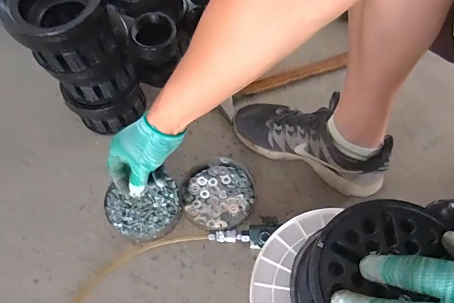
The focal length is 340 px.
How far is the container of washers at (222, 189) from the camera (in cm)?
63.0
